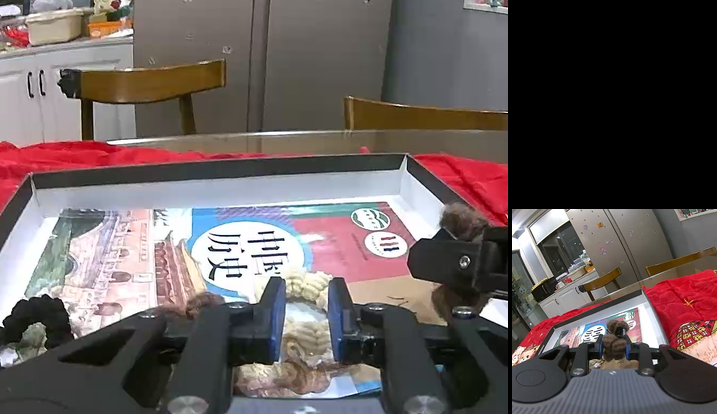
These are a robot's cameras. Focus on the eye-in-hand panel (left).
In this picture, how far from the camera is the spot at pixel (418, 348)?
About 77mm.
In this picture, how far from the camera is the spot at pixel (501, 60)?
About 941mm.
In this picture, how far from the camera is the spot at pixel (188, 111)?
About 1102mm.
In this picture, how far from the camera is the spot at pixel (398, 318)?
About 94mm.
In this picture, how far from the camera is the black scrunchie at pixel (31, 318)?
About 174mm.
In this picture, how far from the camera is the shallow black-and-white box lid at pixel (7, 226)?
About 241mm.
